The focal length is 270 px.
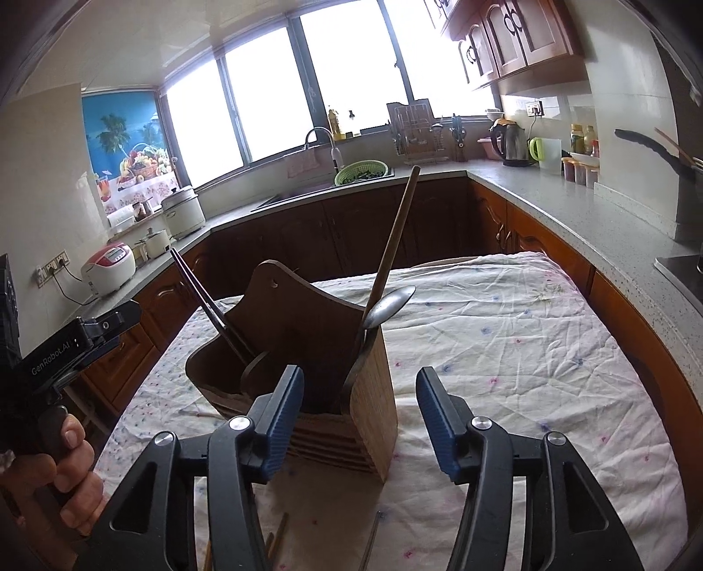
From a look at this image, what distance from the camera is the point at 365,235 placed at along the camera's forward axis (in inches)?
52.89

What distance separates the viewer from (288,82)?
4.892 feet

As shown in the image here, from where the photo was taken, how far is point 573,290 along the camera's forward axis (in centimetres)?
33.6

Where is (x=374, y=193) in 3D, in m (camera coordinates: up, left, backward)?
(0.513, -0.081, -1.211)

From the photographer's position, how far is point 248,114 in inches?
64.81

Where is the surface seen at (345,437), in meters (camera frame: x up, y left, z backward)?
(-0.085, 0.008, -0.155)

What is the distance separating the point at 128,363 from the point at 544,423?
127.8cm

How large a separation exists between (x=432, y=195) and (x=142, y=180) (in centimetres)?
209.5

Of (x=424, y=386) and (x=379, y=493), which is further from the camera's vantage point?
(x=379, y=493)

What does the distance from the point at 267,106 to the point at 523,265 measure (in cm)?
212.0

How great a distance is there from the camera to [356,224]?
131.6cm

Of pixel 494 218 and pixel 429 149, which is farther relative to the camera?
pixel 429 149

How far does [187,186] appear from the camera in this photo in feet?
4.676

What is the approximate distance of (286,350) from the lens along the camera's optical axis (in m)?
0.191

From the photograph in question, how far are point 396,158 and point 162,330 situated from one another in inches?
64.97

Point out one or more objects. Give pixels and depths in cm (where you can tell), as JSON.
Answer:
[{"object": "cloth-covered table", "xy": [505, 334], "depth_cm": 31.0}, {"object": "metal spoon", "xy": [387, 308], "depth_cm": 14.3}, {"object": "wooden-handled utensil", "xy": [396, 237]}, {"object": "wooden utensil holder", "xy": [308, 352], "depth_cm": 19.8}]

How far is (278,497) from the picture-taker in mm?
203

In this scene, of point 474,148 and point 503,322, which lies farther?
point 474,148
